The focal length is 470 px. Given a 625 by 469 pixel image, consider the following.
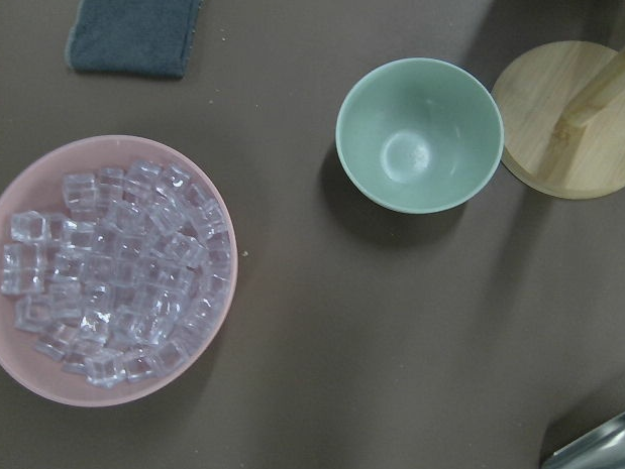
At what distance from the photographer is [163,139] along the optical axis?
0.459 metres

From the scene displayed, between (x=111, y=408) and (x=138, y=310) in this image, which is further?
(x=111, y=408)

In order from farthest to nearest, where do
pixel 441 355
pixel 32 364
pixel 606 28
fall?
pixel 606 28, pixel 441 355, pixel 32 364

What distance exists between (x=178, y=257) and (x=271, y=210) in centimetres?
9.9

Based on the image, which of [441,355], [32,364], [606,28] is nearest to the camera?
[32,364]

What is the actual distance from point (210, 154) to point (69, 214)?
135 mm

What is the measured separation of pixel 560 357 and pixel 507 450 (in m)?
0.089

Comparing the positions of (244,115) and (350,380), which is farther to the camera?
(244,115)

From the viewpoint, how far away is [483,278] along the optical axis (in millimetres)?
409

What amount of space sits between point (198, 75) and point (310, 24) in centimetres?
12.4

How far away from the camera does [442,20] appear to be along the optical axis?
1.496 feet

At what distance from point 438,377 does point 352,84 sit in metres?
0.282

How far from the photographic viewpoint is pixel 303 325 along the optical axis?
1.355 feet

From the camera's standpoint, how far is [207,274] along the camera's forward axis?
1.191 ft

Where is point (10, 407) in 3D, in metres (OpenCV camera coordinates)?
(-0.272, 0.157, 0.419)

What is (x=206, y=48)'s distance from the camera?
47.3cm

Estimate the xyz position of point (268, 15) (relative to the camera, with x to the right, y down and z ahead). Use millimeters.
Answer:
(-45, -223, 474)

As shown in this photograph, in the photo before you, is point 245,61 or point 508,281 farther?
point 245,61

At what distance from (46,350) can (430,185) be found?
0.342 metres

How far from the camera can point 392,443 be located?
0.389 meters

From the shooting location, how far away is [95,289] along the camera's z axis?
1.252ft

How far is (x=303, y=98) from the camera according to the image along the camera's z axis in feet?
1.490

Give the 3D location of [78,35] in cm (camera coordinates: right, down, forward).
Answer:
(-23.9, -20.3, 47.4)
